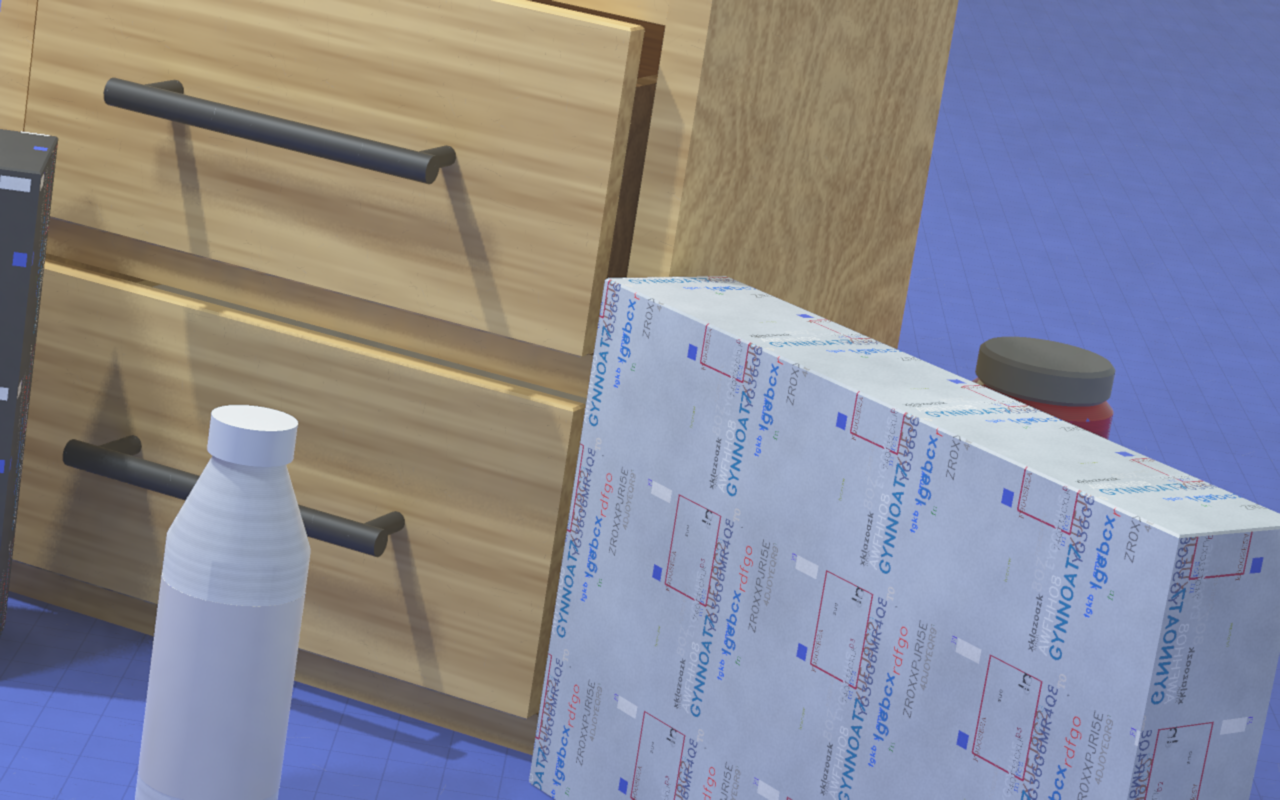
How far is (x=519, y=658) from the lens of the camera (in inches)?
52.25

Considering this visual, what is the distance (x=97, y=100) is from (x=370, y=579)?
218 millimetres

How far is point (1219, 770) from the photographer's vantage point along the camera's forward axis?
1089 mm

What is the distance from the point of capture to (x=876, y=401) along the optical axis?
3.775ft

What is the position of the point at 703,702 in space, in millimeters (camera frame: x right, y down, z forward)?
(23, 108, 1230)

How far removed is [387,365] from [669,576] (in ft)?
0.521

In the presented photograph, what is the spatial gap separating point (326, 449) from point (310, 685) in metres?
0.102

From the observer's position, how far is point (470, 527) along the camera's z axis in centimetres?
132.7

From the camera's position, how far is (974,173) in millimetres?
2738

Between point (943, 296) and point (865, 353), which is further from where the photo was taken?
point (943, 296)

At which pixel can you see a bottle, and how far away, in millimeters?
(228, 620), 1193 millimeters

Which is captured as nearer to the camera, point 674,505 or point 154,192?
point 674,505

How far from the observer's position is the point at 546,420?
4.281 ft

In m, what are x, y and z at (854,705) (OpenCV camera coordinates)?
(0.072, 0.103, 1.165)

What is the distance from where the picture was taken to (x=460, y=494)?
4.350 ft

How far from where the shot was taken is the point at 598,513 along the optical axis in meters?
1.275

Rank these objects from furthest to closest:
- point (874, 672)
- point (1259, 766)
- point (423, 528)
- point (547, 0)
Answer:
point (547, 0), point (1259, 766), point (423, 528), point (874, 672)

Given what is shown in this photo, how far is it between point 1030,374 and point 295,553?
37.6 centimetres
